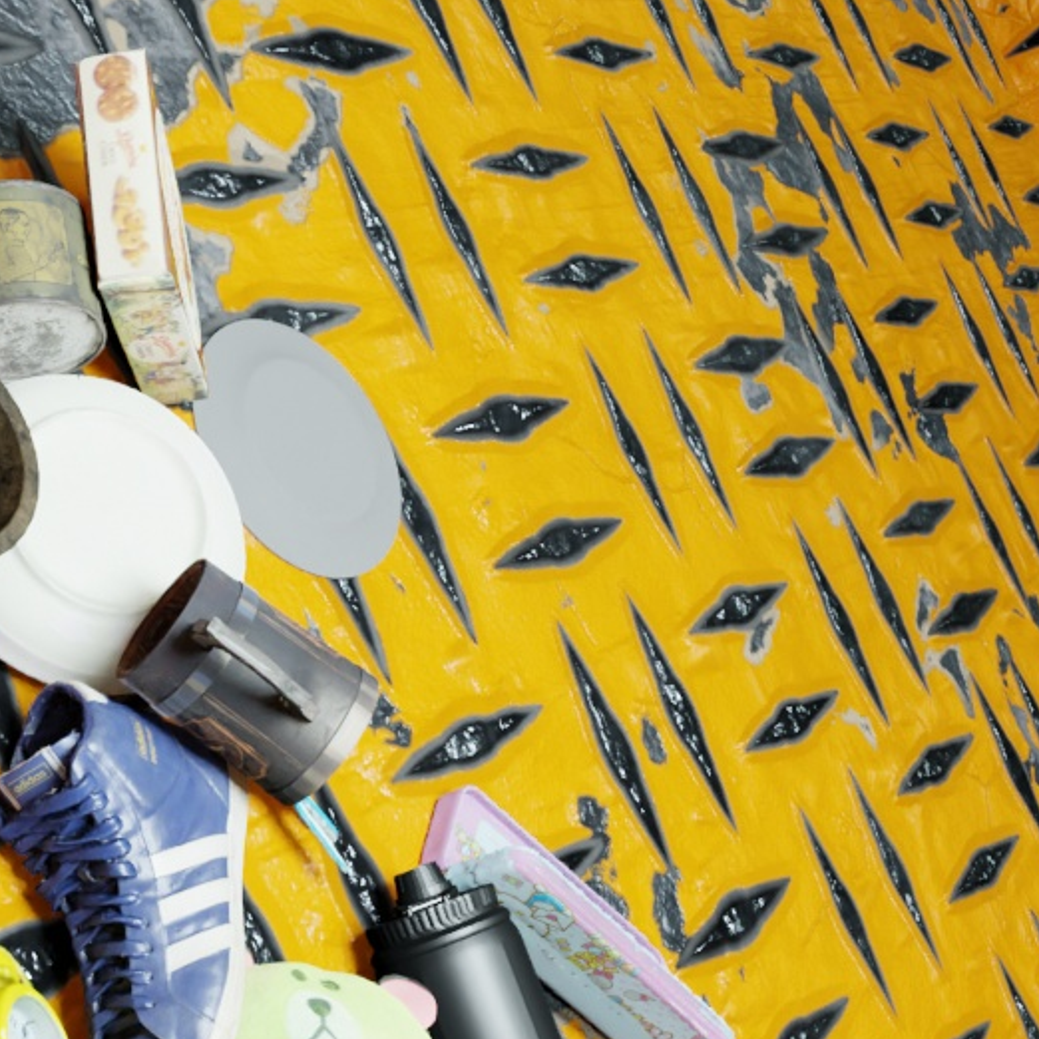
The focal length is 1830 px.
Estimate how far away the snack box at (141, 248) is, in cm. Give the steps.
Edges: (116, 51), (168, 405)
Physical size ~ 20.2 cm
Size in pixels = sqrt((168 - 116)**2 + (405 - 51)**2) = 358 px
Depth = focal length * physical size / size in pixels = 1830 * 20.2 / 358 = 103.3 cm
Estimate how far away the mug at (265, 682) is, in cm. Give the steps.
Edges: (148, 611), (348, 755)
Physical size ~ 12.1 cm
Size in pixels = sqrt((348 - 148)**2 + (755 - 611)**2) = 246 px
Depth = focal length * physical size / size in pixels = 1830 * 12.1 / 246 = 90.0 cm
